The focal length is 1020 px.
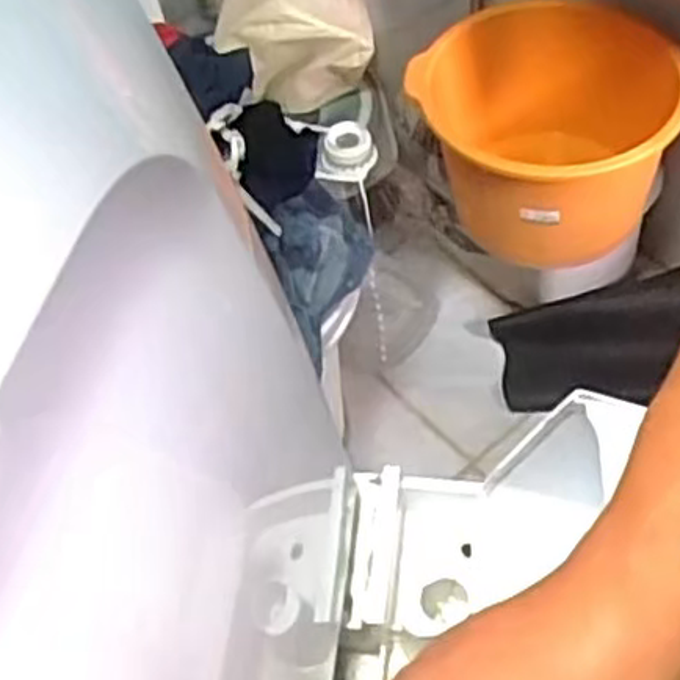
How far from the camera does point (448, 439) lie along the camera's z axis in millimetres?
1491

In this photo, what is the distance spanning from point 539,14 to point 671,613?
3.700ft

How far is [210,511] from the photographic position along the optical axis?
487mm

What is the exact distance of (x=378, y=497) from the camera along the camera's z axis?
1.703 ft

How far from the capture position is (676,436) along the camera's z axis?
314 mm

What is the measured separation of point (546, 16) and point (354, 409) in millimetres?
613

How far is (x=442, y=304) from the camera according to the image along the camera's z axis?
5.089ft

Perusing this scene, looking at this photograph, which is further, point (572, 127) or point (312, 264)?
point (572, 127)

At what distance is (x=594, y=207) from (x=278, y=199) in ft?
1.412

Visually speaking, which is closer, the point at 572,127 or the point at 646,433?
the point at 646,433

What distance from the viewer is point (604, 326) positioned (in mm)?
1474

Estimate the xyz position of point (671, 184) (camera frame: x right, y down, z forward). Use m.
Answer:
(0.482, -0.226, 1.450)

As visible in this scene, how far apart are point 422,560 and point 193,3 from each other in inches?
37.47

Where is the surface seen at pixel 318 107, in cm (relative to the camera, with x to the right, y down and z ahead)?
(-2.9, -32.2, 139.7)

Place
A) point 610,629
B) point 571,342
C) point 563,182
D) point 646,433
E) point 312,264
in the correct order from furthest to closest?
point 571,342 > point 563,182 > point 312,264 > point 646,433 > point 610,629

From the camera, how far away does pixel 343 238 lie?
111.6 centimetres

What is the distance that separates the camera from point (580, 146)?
1.444m

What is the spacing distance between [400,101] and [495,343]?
1.285 ft

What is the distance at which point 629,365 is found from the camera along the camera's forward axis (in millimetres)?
1450

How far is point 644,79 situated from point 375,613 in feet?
3.654

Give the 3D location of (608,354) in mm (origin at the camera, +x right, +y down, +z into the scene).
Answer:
(390, 22, 1465)

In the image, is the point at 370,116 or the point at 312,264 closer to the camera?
the point at 312,264

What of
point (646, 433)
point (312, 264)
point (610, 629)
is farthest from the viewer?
point (312, 264)
